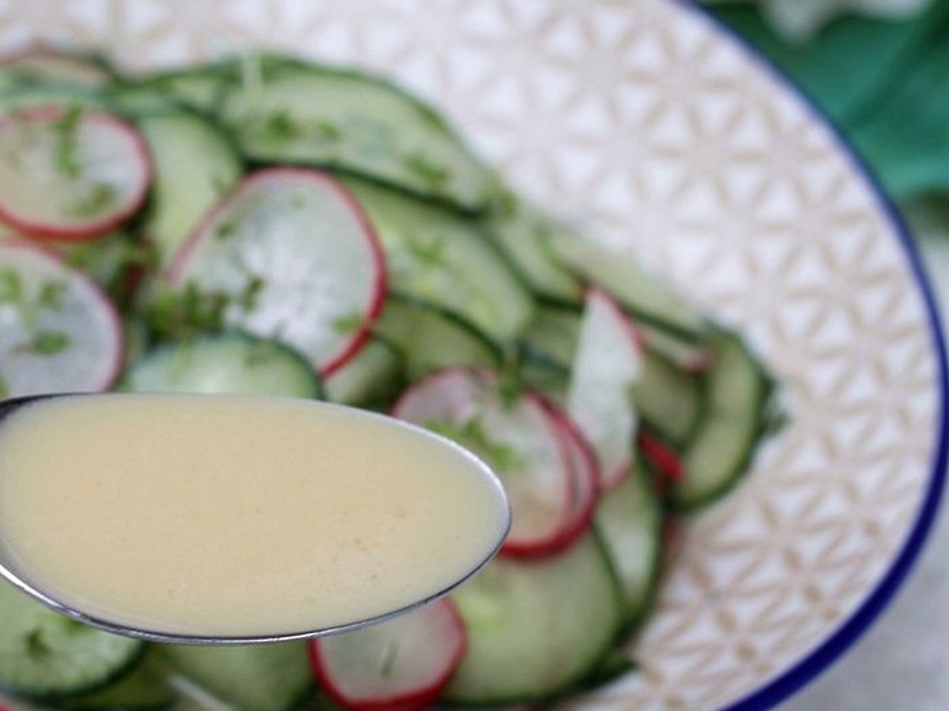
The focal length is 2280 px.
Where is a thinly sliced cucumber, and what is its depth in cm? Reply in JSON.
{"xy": [354, 129], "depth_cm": 36.0}
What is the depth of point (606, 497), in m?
0.33
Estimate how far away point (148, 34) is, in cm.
39.3
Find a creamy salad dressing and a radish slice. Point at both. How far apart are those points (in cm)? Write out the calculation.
Creamy salad dressing: pixel (235, 511), depth ≈ 28.2 cm
Radish slice: pixel (291, 262), depth ≈ 33.1 cm
Difference across the image ≈ 3.3 cm
Depth difference = 33.1 - 28.2 = 4.9 cm
Total distance = √(difference across the image² + depth difference²) = √(3.3² + 4.9²) = 5.9 cm
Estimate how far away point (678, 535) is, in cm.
33.6
